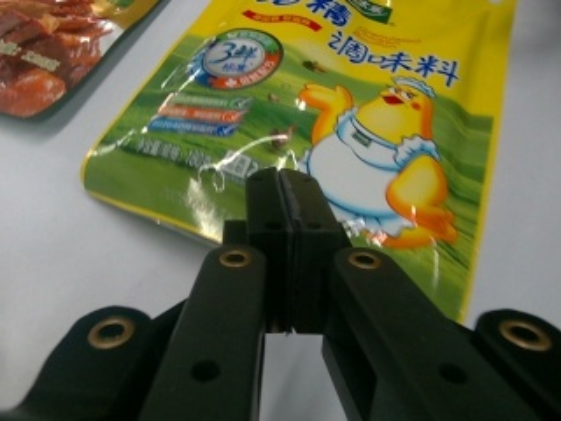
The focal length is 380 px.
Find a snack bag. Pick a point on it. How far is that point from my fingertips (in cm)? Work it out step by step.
Where the fingertips would meet: pixel (286, 217), depth ~ 11.2 cm
Snack bag: pixel (344, 90), depth ~ 15.3 cm
Forward = object depth - fingertip depth = 15.3 - 11.2 = 4.1 cm
Right of the fingertips ~ 2.7 cm
Down from the fingertips ~ -5.0 cm
Distance = sqrt(forward**2 + right**2 + down**2) = sqrt(4.1**2 + 2.7**2 + (-5.0)**2) = 7.0 cm
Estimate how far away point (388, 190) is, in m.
0.133
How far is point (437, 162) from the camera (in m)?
0.142
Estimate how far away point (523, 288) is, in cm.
13.7
